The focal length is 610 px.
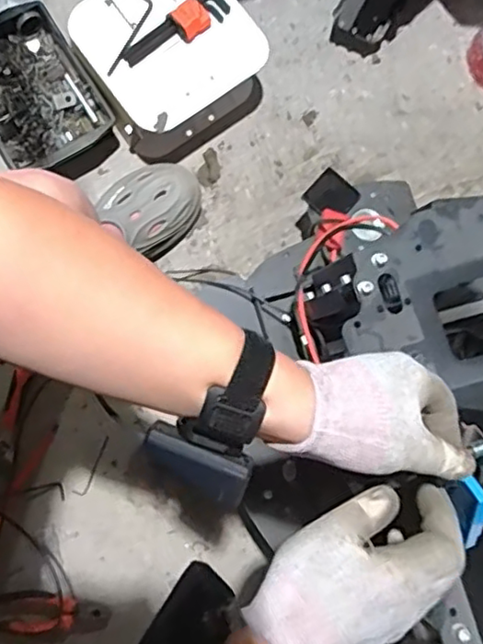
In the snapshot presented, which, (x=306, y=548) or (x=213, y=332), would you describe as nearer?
(x=213, y=332)

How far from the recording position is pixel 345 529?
42.0 centimetres

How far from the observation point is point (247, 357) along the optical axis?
1.199 feet

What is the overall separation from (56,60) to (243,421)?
77.7cm

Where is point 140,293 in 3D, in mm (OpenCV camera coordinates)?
(-59, -17, 340)

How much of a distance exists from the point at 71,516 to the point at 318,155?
682 millimetres

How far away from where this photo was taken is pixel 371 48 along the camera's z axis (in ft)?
3.413

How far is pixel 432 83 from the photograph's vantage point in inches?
41.72

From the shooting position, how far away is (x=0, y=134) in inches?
34.06

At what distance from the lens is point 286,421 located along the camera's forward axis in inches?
14.70

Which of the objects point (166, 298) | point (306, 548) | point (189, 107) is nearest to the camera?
point (166, 298)

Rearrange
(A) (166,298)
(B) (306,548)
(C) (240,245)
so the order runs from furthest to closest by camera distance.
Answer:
(C) (240,245)
(B) (306,548)
(A) (166,298)

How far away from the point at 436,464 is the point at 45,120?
74.1 centimetres

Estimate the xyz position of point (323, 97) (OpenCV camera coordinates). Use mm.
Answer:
(131, -382, 1032)

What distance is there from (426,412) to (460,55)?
855 millimetres

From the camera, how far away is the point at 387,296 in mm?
565

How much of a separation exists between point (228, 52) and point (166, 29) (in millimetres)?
99

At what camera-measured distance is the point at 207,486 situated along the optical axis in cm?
40.2

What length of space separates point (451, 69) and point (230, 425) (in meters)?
0.930

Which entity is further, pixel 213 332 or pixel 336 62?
pixel 336 62

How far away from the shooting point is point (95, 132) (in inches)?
34.63

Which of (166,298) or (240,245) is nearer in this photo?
(166,298)

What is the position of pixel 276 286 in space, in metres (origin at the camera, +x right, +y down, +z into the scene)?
(0.038, -0.050, 0.800)
